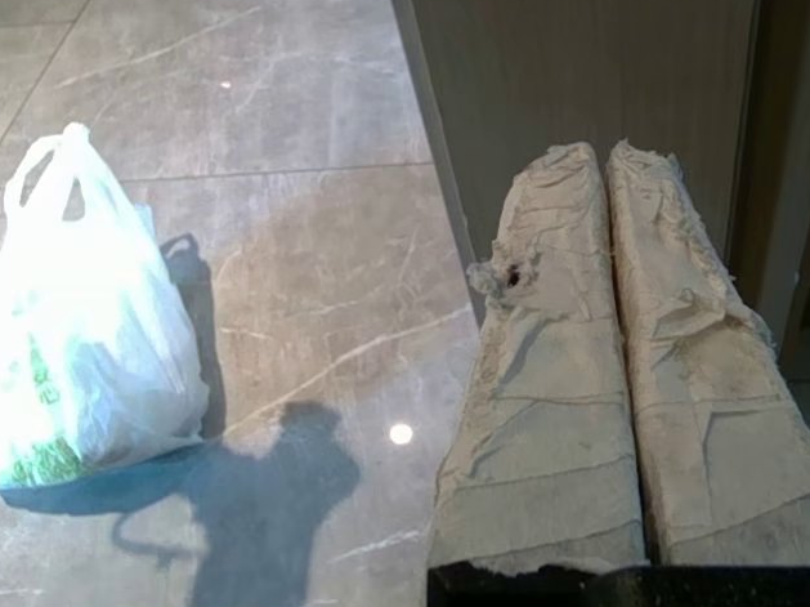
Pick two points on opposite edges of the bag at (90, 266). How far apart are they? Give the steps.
Physical span ≈ 34.9 cm
Endpoints: (85, 475), (94, 147)
Span in the image = sqrt((94 - 85)^2 + (475 - 147)^2) = 328 px
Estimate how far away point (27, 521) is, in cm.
86.3
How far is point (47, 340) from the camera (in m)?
0.765
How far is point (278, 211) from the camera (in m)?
1.120
